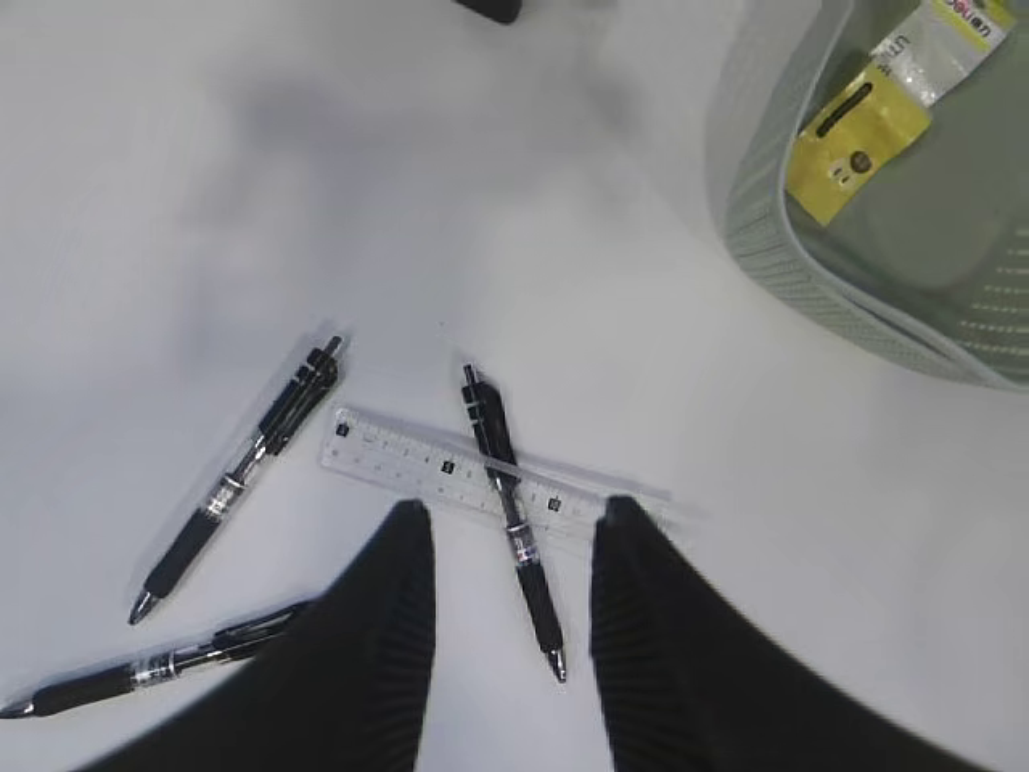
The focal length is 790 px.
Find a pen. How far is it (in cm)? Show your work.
Pixel: (315, 377)
Endpoints: (134, 625), (341, 342)
Size in pixels = √((341 − 134)² + (625 − 342)²) = 351 px
Real size ≈ 14.8 cm
Depth = focal length × real size / size in pixels = 790 × 14.8 / 351 = 33.3 cm
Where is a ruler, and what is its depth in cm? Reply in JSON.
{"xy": [402, 457], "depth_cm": 35.5}
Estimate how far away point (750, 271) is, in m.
0.361
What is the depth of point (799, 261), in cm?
28.5
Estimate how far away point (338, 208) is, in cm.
35.6
